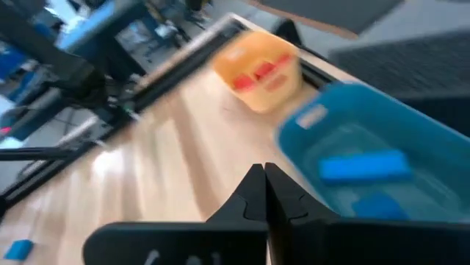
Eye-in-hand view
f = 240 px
Q: Estimate the blue bar block at [377, 165]'s real width, not how big it looks in the image. Round it.
A: 3 cm
